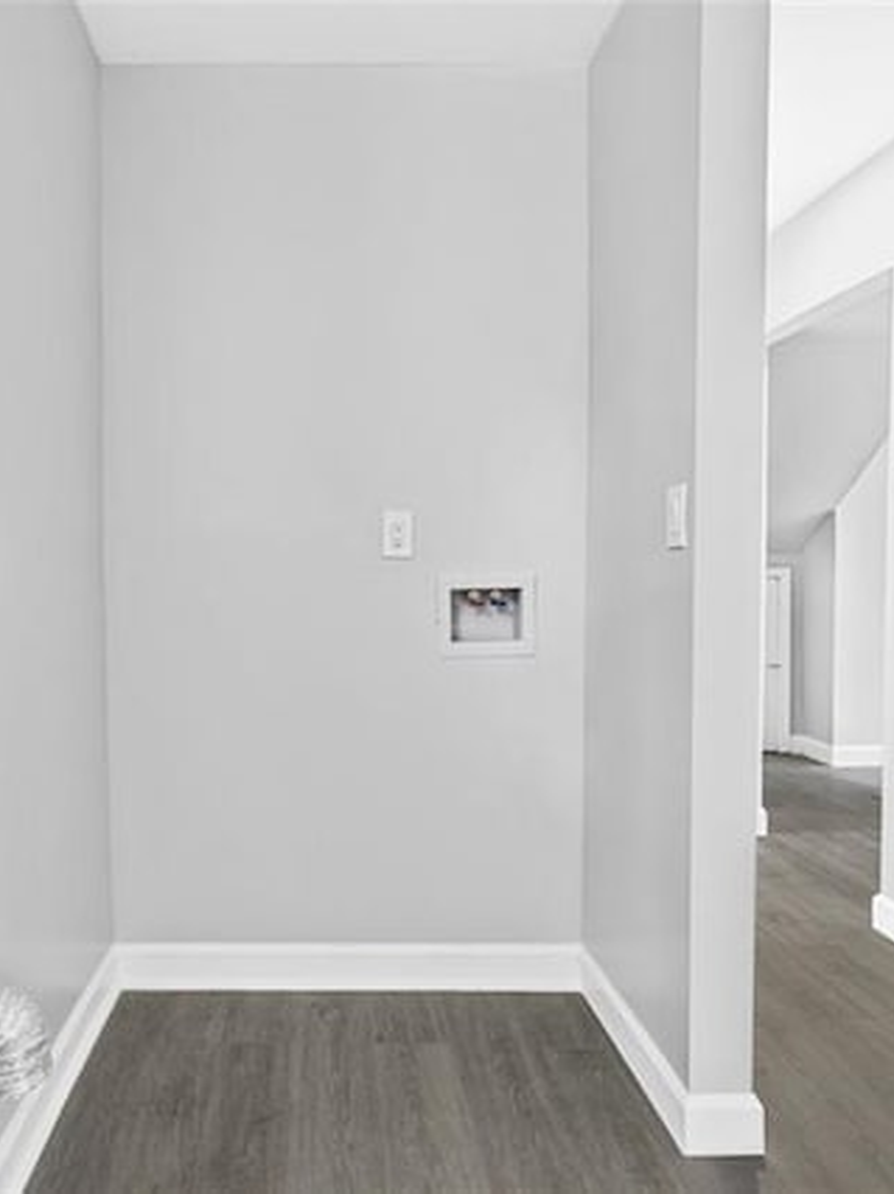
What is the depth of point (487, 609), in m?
2.885
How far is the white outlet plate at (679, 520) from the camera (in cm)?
214.5
